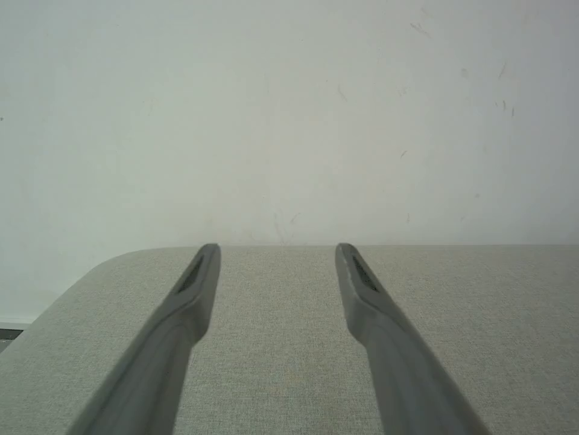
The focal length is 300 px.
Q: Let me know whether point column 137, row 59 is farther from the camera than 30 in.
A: nope
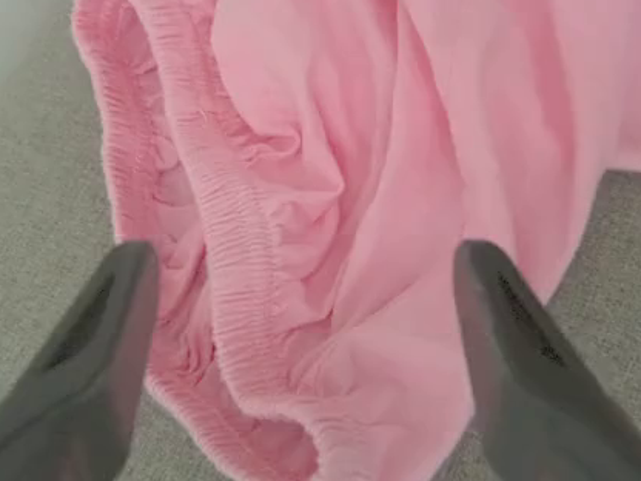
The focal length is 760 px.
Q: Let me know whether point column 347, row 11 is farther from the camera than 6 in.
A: yep
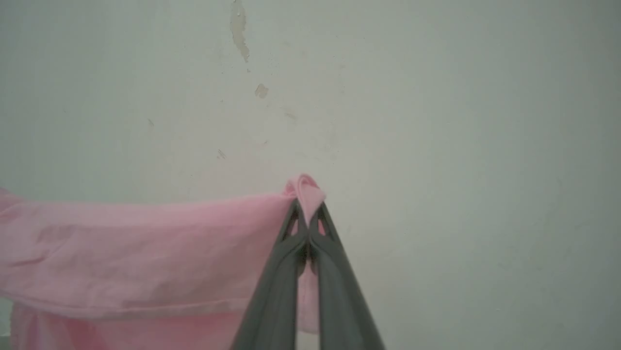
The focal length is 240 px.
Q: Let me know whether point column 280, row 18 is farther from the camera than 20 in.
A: nope
